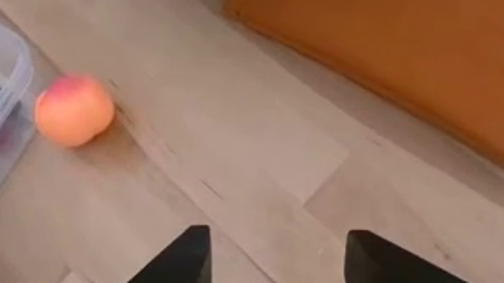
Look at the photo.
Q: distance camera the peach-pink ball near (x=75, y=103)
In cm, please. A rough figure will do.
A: The depth is 36 centimetres.
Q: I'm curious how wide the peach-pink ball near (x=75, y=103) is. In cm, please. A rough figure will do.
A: 5 centimetres
